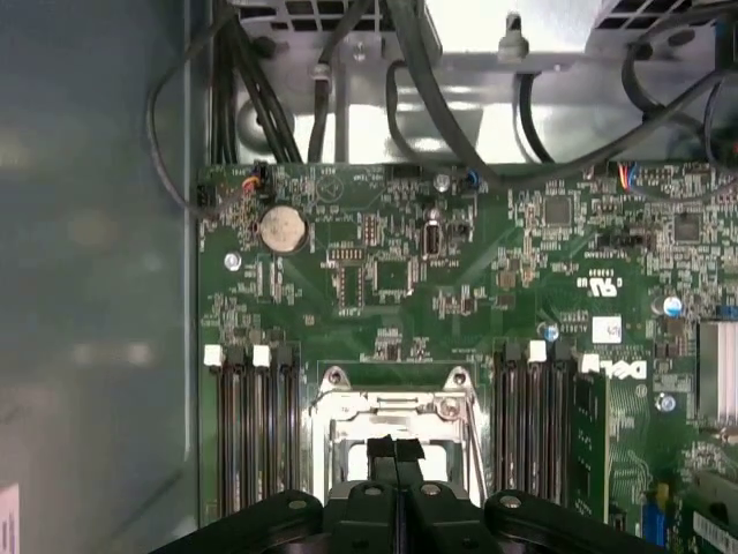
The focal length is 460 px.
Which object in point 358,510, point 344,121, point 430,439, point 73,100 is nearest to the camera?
point 358,510

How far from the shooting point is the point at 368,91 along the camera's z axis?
0.22 metres

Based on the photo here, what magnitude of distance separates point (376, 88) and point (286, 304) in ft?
0.37

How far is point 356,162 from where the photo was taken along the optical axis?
0.725ft

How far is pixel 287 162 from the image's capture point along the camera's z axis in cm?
21.8

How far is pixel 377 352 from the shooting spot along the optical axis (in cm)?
20.7

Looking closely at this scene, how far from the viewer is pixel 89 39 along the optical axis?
0.14 meters

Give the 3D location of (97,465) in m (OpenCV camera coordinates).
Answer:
(-0.083, 0.056, 0.138)

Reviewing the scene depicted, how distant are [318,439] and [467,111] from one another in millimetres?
169

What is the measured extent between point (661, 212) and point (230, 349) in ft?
0.66

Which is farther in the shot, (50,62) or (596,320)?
(596,320)

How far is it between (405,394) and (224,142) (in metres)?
0.15

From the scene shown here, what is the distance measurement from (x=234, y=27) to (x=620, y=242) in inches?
7.86

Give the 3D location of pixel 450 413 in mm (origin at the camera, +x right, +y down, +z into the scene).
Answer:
(36, 58, 201)

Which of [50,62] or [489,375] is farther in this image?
[489,375]

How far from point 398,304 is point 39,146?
14.1cm

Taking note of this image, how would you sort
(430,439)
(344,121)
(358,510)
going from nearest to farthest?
1. (358,510)
2. (430,439)
3. (344,121)

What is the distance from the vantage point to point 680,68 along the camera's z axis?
0.717 ft

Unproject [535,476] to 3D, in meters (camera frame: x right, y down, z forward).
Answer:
(0.075, 0.087, 0.204)

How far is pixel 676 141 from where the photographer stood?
0.709ft

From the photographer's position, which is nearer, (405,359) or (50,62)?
(50,62)

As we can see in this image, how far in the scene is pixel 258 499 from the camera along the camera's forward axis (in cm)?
20.7

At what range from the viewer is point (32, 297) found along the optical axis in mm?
112
